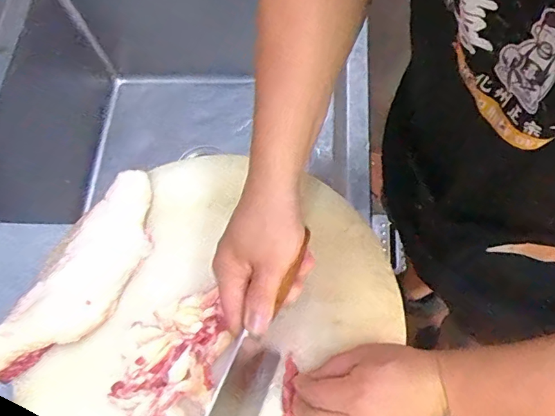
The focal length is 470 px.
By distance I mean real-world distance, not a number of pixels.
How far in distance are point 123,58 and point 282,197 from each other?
757 mm

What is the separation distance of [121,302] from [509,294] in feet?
1.35

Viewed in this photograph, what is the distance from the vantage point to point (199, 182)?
0.54 metres

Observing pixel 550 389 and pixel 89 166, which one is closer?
pixel 550 389

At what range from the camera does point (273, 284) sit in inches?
14.68

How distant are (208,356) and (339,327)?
131 millimetres

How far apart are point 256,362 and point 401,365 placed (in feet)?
0.41

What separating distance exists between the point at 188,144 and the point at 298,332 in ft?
1.88

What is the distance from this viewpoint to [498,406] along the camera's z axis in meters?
0.33

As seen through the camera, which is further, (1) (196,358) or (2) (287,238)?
(1) (196,358)

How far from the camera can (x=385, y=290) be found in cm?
46.2

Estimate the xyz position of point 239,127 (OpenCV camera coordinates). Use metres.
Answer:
(-0.076, -0.162, 0.948)

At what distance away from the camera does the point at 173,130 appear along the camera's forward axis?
3.122 feet

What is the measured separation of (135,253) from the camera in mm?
504

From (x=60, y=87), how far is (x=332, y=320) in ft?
2.16

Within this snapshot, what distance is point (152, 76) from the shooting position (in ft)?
3.36

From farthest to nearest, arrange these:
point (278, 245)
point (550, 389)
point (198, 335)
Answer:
1. point (198, 335)
2. point (278, 245)
3. point (550, 389)

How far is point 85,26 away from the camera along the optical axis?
89.2cm

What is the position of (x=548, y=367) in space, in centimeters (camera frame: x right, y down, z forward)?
(18.7, 11.0, 31.0)

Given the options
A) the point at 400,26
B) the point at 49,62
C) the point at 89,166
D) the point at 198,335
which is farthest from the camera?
the point at 89,166

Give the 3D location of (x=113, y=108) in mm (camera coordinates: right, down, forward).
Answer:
(-339, -205, 988)

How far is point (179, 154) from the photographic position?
94.1cm

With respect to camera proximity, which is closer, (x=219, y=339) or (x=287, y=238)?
(x=287, y=238)
